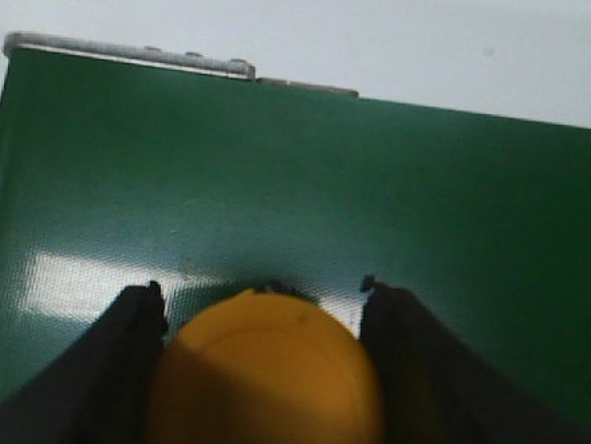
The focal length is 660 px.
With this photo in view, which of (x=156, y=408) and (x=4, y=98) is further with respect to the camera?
(x=4, y=98)

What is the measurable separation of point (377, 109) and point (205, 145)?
0.176 ft

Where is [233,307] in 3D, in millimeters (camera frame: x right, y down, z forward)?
(-11, 15, 115)

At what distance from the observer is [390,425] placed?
0.111 m

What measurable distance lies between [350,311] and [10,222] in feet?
0.337

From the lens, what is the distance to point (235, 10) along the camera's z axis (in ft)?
0.904

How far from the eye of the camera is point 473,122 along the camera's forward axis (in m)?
0.202

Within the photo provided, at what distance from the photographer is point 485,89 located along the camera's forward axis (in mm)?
278

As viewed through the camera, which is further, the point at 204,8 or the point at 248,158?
the point at 204,8

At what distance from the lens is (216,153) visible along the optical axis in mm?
196

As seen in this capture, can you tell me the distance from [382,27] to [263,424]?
0.211 meters

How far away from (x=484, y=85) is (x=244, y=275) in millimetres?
147

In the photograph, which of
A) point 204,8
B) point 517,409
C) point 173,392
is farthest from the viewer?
point 204,8

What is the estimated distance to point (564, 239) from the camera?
199 millimetres

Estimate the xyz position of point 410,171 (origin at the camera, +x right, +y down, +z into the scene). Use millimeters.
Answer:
(35, -15, 199)

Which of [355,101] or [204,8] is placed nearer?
[355,101]

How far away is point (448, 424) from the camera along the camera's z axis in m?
0.089

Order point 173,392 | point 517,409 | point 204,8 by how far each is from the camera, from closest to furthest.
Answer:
point 517,409, point 173,392, point 204,8

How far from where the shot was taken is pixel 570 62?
281 mm

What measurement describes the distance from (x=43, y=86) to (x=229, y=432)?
0.135 metres

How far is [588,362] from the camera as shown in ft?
0.637

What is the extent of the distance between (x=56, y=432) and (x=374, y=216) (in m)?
0.136

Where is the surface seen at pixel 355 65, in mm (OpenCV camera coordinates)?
(25, -66, 275)
